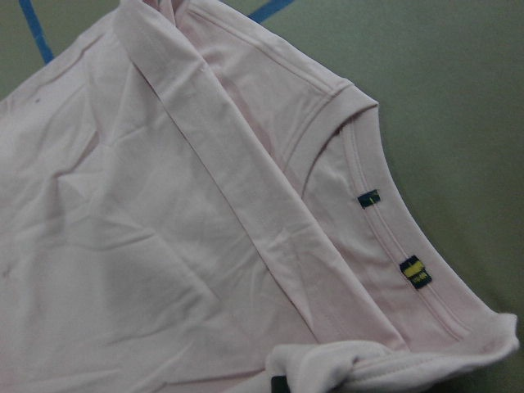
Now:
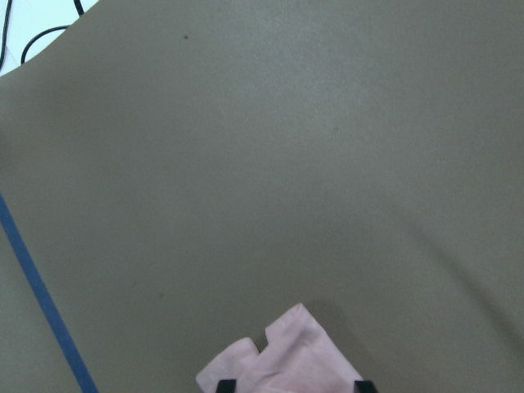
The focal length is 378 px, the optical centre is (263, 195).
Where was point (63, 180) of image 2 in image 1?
out of view
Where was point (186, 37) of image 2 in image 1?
out of view
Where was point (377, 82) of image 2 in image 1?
out of view
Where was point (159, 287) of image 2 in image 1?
out of view
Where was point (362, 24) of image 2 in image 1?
out of view
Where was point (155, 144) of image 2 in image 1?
out of view
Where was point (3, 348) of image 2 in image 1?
out of view
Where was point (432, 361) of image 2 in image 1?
out of view
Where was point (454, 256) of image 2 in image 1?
out of view
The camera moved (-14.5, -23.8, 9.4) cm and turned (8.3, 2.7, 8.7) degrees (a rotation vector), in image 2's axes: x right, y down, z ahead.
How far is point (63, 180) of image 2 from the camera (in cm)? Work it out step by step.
Match in image 1: out of view, so can't triangulate
Depth by eye ≈ 27.6 cm
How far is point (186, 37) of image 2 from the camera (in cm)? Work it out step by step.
Match in image 1: out of view, so can't triangulate
Depth by eye ≈ 27.5 cm
